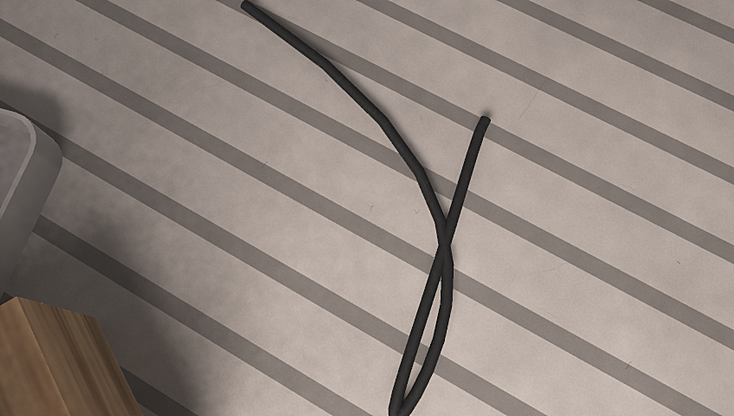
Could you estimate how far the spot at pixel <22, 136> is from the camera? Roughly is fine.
Estimated at 28 cm.
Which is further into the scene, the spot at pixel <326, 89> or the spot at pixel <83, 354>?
The spot at pixel <326, 89>, I'd say.
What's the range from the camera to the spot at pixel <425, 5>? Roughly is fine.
The spot at pixel <425, 5> sits about 31 cm away.
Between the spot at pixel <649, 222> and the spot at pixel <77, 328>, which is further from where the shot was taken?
The spot at pixel <649, 222> is deeper.
